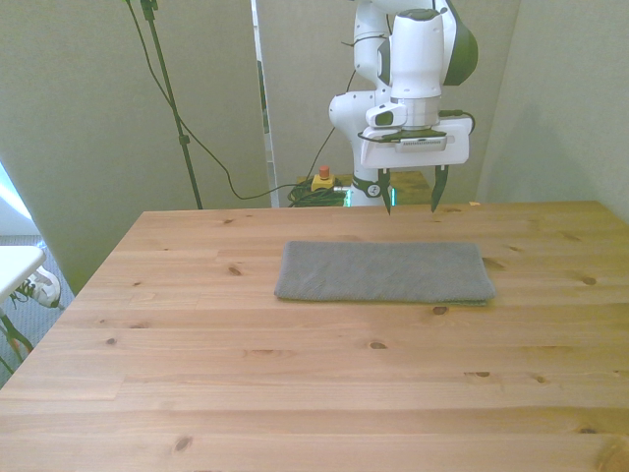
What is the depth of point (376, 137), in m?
0.688
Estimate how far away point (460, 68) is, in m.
0.689
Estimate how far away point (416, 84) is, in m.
0.627
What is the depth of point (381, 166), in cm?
71.5
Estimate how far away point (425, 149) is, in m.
0.696
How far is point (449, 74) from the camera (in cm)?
69.8
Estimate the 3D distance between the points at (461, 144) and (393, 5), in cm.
35.0
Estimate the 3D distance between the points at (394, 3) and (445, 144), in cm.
34.2
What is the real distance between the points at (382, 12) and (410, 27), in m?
0.285
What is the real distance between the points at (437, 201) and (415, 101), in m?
0.204
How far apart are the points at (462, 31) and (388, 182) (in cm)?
29.3
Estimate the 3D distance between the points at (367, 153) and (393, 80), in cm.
13.1
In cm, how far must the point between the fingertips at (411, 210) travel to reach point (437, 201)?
5.5
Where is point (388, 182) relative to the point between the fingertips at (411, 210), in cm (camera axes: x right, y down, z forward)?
-5.3, -5.2, -3.6
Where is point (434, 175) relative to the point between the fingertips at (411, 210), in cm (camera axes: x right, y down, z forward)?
3.4, -6.4, -4.4
